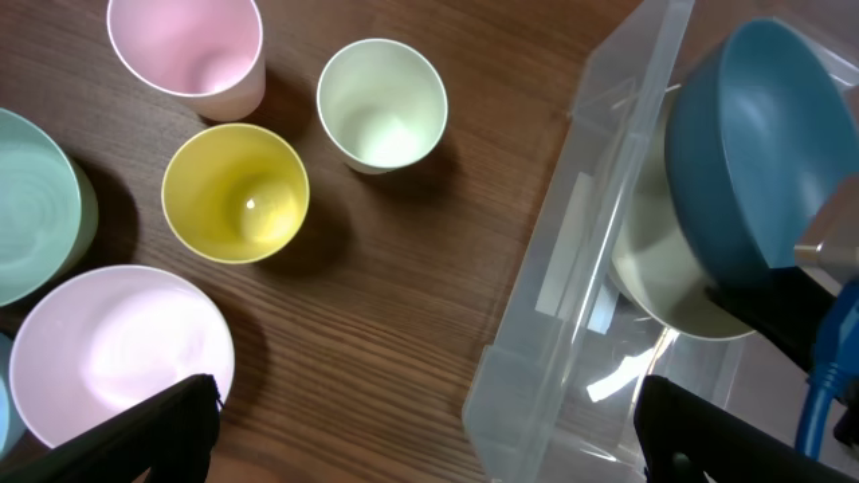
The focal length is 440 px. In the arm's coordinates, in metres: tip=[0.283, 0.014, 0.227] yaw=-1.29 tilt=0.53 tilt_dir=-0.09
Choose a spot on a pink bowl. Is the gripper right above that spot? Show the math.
Pink bowl: pixel (124, 333)
Where the gripper would land: (362, 298)
Offset right in the picture ≈ -0.162 m
Offset up in the picture ≈ -0.022 m
Picture right, in the arm's axes = (cos(yaw), sin(yaw)) = (cos(-1.29), sin(-1.29)) = (0.277, -0.961)
Picture up, in the arm's axes = (-sin(yaw), cos(yaw)) = (0.961, 0.277)
Move = offset right × picture right + offset up × picture up = -0.162 × (0.277, -0.961) + (-0.022) × (0.961, 0.277) = (-0.066, 0.150) m
Target = tip + move = (0.283, 0.014) + (-0.066, 0.150) = (0.217, 0.164) m
Length of the move = √((-0.066)² + 0.150²) = 0.164 m
Lined up (within 0.02 m)? 0.164 ≥ 0.02, so no
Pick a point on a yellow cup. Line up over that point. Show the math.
Yellow cup: pixel (234, 188)
Where the gripper would land: (362, 298)
Offset right in the picture ≈ -0.092 m
Offset up in the picture ≈ 0.079 m
Picture right, in the arm's axes = (cos(yaw), sin(yaw)) = (cos(-1.29), sin(-1.29)) = (0.277, -0.961)
Picture up, in the arm's axes = (-sin(yaw), cos(yaw)) = (0.961, 0.277)
Move = offset right × picture right + offset up × picture up = -0.092 × (0.277, -0.961) + 0.079 × (0.961, 0.277) = (0.050, 0.110) m
Target = tip + move = (0.283, 0.014) + (0.050, 0.110) = (0.333, 0.124) m
Length of the move = √(0.050² + 0.110²) = 0.121 m
Lined up already (within 0.02 m)? 0.121 ≥ 0.02, so no
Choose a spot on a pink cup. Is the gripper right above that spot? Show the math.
Pink cup: pixel (185, 42)
Where the gripper would land: (362, 298)
Offset right in the picture ≈ -0.123 m
Offset up in the picture ≈ 0.176 m
Picture right, in the arm's axes = (cos(yaw), sin(yaw)) = (cos(-1.29), sin(-1.29)) = (0.277, -0.961)
Picture up, in the arm's axes = (-sin(yaw), cos(yaw)) = (0.961, 0.277)
Move = offset right × picture right + offset up × picture up = -0.123 × (0.277, -0.961) + 0.176 × (0.961, 0.277) = (0.135, 0.167) m
Target = tip + move = (0.283, 0.014) + (0.135, 0.167) = (0.418, 0.181) m
Length of the move = √(0.135² + 0.167²) = 0.215 m
Lined up (within 0.02 m)? 0.215 ≥ 0.02, so no
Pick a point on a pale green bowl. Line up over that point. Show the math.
Pale green bowl: pixel (48, 207)
Where the gripper would land: (362, 298)
Offset right in the picture ≈ -0.209 m
Offset up in the picture ≈ 0.062 m
Picture right, in the arm's axes = (cos(yaw), sin(yaw)) = (cos(-1.29), sin(-1.29)) = (0.277, -0.961)
Picture up, in the arm's axes = (-sin(yaw), cos(yaw)) = (0.961, 0.277)
Move = offset right × picture right + offset up × picture up = -0.209 × (0.277, -0.961) + 0.062 × (0.961, 0.277) = (0.002, 0.218) m
Target = tip + move = (0.283, 0.014) + (0.002, 0.218) = (0.285, 0.232) m
Length of the move = √(0.002² + 0.218²) = 0.218 m
Lined up already (within 0.02 m)? 0.218 ≥ 0.02, so no
